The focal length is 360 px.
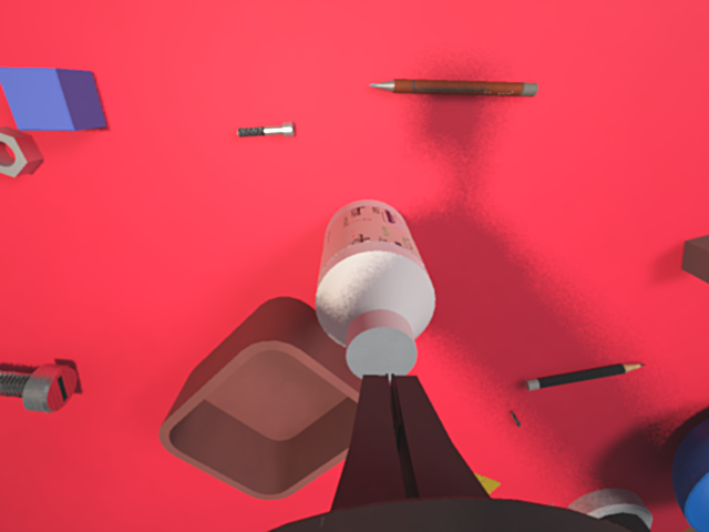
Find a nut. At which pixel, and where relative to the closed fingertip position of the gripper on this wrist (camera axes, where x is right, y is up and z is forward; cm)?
[22,151], offset (-21.7, 11.0, 10.8)

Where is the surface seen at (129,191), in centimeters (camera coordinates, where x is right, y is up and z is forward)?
(-15.5, 5.2, 24.7)

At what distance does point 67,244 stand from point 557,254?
36.7cm

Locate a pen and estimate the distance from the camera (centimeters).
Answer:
(459,88), 21.5 centimeters

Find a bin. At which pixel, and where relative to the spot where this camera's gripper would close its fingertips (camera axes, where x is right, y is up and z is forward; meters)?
(267, 403), offset (-0.092, -0.090, 0.220)

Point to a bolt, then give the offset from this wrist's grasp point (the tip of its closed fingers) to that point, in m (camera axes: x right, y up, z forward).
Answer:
[267,131], offset (-0.065, 0.123, 0.110)

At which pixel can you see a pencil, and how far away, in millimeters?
(581, 376), 319 millimeters

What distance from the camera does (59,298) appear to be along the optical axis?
0.929 ft

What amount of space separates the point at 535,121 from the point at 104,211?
29.9cm

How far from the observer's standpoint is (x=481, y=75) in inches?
8.63

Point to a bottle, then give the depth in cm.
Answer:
(373, 288), 16.3 cm

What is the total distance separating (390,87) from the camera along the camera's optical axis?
0.215 metres

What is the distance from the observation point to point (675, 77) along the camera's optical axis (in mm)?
221

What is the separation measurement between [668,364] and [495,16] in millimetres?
332

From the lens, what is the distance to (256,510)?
412 millimetres

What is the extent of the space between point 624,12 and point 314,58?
0.594ft

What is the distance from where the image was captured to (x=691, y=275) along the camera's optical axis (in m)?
0.284

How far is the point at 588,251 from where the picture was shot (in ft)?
0.896

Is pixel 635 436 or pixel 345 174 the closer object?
pixel 345 174

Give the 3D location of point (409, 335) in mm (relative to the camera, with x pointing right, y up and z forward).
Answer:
(23, -29, 147)

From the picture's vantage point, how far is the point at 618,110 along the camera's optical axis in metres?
0.229

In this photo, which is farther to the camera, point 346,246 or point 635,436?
point 635,436

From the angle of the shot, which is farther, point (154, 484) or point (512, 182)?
point (154, 484)
